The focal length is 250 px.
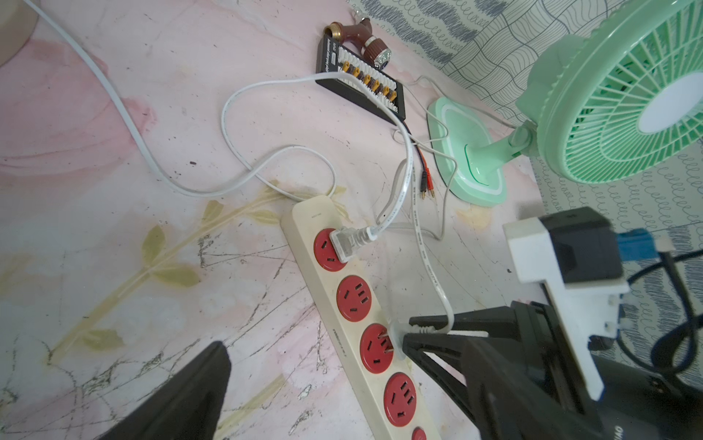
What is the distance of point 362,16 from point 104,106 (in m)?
0.367

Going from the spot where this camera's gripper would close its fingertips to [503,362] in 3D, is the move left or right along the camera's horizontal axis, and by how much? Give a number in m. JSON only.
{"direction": "right", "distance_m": 0.051}

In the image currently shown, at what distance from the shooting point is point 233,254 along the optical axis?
0.674ft

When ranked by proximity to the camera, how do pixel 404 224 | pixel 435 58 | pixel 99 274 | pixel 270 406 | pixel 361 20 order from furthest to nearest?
pixel 435 58
pixel 361 20
pixel 404 224
pixel 270 406
pixel 99 274

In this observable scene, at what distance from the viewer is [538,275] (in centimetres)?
14.1

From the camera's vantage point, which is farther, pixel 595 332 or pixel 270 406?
pixel 270 406

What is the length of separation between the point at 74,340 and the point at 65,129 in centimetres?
13.2

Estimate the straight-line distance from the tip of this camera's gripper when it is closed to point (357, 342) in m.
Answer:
0.126

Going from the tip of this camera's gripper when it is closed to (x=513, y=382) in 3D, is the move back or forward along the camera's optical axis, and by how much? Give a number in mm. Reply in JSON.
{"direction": "back", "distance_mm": 24}

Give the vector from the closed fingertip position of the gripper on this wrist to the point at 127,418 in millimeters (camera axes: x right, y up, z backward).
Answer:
(-54, 3, 34)

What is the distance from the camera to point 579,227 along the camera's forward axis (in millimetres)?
128

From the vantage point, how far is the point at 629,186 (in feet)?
1.878

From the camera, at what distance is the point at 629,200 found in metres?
0.569

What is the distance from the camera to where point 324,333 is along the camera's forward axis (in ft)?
0.748

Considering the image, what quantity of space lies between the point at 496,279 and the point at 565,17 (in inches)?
19.63

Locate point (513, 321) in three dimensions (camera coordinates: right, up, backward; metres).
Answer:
(0.121, -0.073, -0.180)

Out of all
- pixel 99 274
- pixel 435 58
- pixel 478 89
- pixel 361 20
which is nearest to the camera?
pixel 99 274

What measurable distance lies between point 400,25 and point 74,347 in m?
0.600

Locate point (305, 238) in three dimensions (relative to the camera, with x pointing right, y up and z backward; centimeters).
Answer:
(-3.6, -2.0, -21.3)

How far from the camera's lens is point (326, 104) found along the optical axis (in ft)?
1.041

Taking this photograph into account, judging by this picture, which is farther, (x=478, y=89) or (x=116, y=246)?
(x=478, y=89)

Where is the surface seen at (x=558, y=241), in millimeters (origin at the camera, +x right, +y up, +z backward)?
(114, -14, -133)

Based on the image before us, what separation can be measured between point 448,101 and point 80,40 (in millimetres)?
492

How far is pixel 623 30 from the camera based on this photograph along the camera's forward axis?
0.227 m

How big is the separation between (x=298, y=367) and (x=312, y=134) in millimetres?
225

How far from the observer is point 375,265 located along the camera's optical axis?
0.283m

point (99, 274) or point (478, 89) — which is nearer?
point (99, 274)
